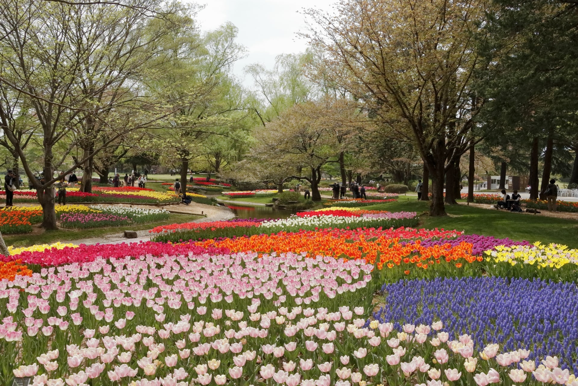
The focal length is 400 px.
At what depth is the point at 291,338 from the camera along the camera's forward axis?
10.9 ft

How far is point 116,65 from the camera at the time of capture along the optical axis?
47.0 ft

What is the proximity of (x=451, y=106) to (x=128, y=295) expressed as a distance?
16.0m

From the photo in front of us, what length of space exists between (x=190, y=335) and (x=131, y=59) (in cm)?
1606

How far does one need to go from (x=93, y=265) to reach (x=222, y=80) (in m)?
31.2

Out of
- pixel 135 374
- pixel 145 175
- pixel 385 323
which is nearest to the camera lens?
pixel 135 374

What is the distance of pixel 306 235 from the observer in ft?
32.3

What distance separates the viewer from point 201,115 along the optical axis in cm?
2812

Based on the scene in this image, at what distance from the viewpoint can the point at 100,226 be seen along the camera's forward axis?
15.4 meters

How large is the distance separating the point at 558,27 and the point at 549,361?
13.5 m

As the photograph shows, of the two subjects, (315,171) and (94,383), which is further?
(315,171)

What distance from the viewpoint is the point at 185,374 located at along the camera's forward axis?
2.35 meters

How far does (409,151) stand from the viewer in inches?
1246

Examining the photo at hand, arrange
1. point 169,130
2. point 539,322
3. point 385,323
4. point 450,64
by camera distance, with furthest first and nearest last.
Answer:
1. point 169,130
2. point 450,64
3. point 539,322
4. point 385,323

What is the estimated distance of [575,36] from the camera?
1197 cm

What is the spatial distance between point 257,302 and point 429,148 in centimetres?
1427

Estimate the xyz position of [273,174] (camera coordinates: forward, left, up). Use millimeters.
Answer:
(33469, 1283, 1537)

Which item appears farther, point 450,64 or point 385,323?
point 450,64

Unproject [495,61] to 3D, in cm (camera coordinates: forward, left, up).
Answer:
(1600, -833, 532)

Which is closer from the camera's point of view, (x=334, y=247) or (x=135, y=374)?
(x=135, y=374)

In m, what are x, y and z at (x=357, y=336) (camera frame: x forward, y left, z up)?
(2.95, -0.51, -1.07)

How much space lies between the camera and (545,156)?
24984 millimetres

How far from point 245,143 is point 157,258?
34.2 metres
